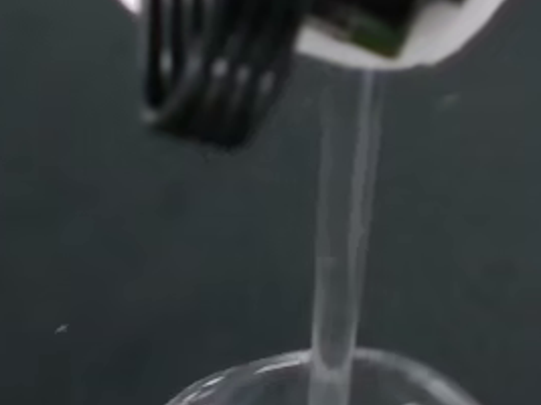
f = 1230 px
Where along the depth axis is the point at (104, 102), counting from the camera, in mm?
411 mm

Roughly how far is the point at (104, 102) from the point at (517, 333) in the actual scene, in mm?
155 mm

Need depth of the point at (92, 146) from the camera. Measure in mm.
399 mm

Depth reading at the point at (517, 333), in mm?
358 mm

